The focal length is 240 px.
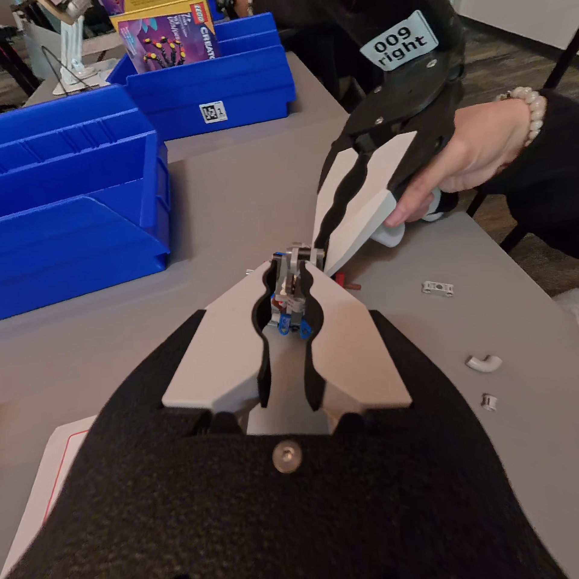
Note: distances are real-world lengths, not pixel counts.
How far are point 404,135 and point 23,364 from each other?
1.177 feet

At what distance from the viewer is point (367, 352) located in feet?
0.257

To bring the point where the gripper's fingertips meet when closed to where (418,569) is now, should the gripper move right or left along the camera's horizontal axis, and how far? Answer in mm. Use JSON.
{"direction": "right", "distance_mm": 20}

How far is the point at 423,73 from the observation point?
158 millimetres

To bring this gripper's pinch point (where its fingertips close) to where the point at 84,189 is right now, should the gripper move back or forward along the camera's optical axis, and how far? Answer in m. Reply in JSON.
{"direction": "forward", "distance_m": 0.191}

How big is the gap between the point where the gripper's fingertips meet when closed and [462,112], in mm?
162

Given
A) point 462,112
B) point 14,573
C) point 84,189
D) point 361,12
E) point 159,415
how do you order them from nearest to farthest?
point 14,573 → point 159,415 → point 361,12 → point 462,112 → point 84,189

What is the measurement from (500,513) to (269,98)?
0.542 meters

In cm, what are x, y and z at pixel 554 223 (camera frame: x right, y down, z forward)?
(22.5, -5.6, 20.6)

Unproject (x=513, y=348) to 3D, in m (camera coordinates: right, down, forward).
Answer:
(0.161, 0.043, 0.175)

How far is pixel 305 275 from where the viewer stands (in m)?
0.122

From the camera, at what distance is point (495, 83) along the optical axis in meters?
1.853

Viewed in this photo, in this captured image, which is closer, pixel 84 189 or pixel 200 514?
pixel 200 514

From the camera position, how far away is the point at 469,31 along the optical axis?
7.993ft

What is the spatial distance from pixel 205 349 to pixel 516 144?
24.1 centimetres

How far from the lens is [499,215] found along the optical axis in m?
1.188

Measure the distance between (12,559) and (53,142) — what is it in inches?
15.34

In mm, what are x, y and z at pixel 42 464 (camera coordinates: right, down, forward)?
(-174, 124, 171)

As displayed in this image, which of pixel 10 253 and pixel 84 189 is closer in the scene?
pixel 10 253

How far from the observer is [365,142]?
0.184 meters

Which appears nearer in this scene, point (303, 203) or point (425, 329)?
point (425, 329)

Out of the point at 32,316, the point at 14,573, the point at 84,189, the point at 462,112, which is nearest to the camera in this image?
the point at 14,573

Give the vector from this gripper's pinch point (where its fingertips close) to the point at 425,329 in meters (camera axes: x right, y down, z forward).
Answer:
(0.107, 0.046, 0.038)

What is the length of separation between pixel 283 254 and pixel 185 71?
0.410 meters

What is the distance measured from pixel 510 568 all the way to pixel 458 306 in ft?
0.629

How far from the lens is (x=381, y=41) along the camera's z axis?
0.525ft

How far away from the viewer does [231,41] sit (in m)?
0.498
